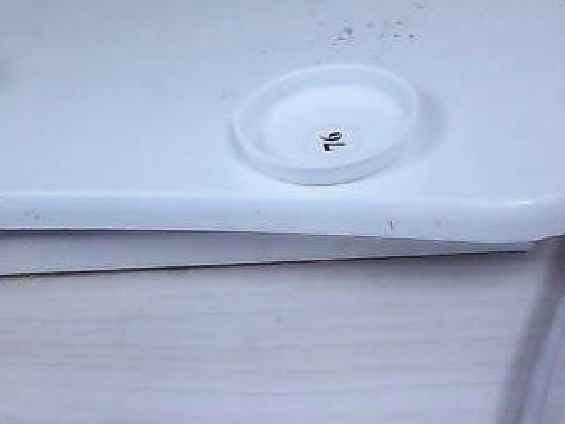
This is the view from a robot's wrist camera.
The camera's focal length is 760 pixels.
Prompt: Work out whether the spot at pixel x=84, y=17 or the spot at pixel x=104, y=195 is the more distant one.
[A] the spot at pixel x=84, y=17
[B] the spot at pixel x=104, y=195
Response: A

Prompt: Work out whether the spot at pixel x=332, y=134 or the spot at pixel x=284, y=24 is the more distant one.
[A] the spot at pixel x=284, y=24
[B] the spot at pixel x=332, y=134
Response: A

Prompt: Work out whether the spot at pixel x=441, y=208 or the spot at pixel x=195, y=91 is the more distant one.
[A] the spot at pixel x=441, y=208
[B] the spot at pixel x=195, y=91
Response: B

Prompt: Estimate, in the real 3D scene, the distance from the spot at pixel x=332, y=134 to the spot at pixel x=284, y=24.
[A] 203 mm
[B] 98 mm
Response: B

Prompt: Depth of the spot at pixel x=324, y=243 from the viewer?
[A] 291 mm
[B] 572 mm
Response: A

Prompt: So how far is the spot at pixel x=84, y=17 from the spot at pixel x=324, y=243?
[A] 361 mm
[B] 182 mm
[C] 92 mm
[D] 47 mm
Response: B

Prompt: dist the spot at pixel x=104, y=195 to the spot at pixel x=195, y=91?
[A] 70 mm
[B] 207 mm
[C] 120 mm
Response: A

